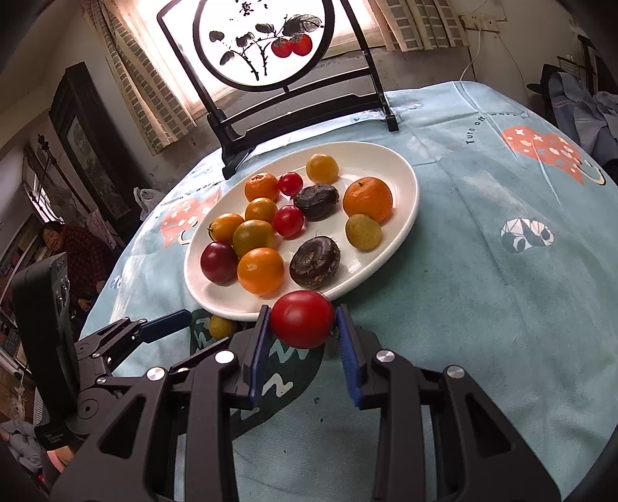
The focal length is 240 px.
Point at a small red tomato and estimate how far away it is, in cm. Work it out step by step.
Position in the image: (301, 316)
Endpoints: (271, 311), (332, 326)
Span in the image = sqrt((332 - 271)**2 + (326 - 311)**2) = 63 px
Physical span ~ 3.0 cm
Depth = focal length * physical span / span in the image = 240 * 3.0 / 63 = 11.4 cm
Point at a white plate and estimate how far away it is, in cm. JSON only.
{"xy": [357, 159], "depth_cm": 27.5}
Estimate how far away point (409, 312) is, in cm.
14.6
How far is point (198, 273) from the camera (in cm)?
23.2
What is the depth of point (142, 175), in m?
1.34
